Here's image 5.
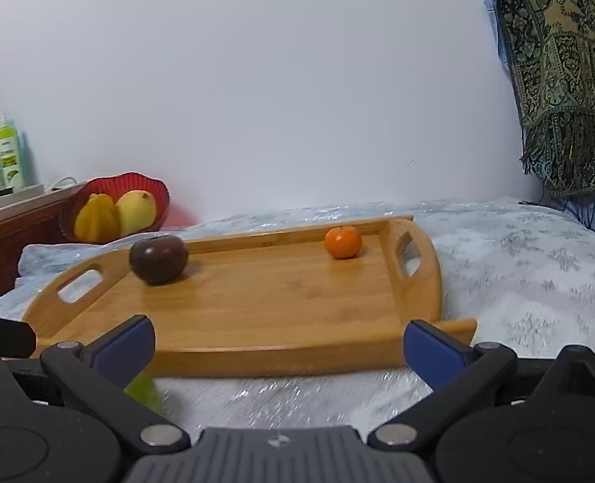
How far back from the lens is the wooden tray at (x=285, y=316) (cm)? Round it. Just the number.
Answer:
31
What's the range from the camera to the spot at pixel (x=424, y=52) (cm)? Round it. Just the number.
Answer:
68
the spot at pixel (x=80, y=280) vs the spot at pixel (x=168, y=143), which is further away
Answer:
spot at pixel (x=168, y=143)
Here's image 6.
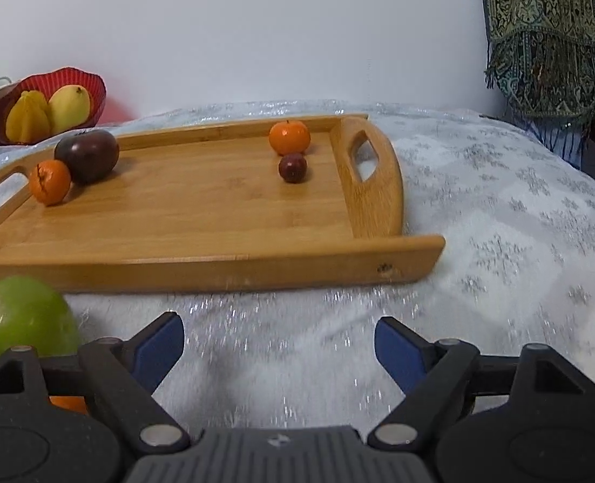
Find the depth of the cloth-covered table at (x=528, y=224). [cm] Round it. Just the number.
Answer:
26
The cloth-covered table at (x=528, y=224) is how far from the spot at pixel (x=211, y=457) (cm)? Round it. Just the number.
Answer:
28
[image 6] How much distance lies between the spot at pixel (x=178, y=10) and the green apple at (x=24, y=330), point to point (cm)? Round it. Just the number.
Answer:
67
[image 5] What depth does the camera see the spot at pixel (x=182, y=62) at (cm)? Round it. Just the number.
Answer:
74
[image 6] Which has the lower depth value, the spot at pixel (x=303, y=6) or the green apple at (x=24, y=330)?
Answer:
green apple at (x=24, y=330)
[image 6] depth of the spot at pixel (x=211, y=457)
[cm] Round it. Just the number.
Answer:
5
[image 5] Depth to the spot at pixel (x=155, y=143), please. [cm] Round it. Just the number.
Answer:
80
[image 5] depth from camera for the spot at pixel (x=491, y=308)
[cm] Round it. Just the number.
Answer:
28
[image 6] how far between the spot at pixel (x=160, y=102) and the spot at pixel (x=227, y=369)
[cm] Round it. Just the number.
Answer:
67
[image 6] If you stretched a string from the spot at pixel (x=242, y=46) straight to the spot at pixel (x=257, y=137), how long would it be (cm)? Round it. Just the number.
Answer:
35
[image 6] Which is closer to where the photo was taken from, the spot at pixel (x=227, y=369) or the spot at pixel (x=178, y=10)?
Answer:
spot at pixel (x=227, y=369)
